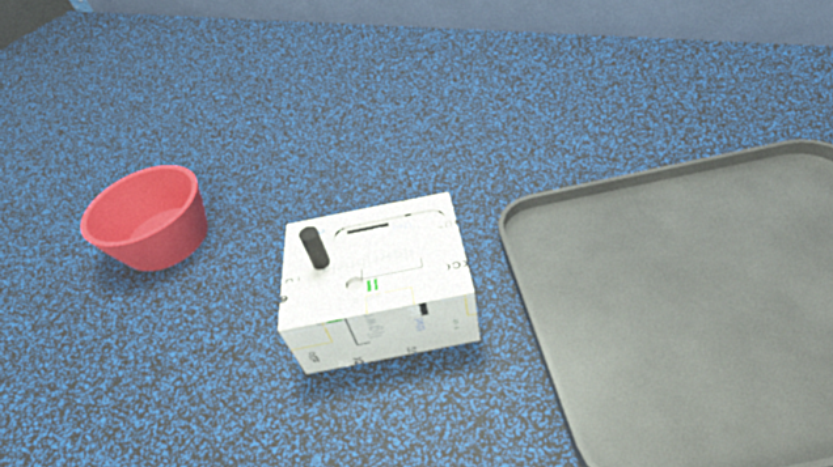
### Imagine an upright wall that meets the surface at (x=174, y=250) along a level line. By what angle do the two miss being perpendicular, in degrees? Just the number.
74

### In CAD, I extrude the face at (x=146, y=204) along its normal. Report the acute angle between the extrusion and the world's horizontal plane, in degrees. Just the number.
15

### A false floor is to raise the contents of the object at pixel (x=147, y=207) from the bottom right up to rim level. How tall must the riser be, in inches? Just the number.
1.7

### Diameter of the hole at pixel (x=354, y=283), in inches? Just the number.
0.5

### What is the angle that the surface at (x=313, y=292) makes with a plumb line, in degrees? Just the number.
90

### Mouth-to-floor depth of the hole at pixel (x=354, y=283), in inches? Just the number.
0.2

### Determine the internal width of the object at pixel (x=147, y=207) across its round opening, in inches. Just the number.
3.8

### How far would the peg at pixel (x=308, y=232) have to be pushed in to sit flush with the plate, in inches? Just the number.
1.2

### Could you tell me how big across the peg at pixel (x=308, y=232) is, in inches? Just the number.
0.5

